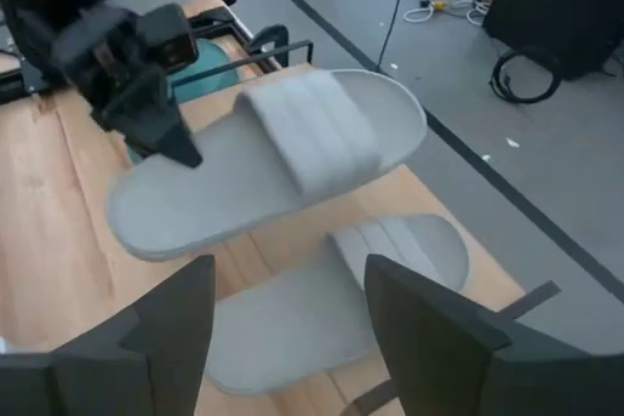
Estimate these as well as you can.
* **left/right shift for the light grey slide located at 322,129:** 3.5 cm to the right
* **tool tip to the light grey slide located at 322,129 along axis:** 18.5 cm
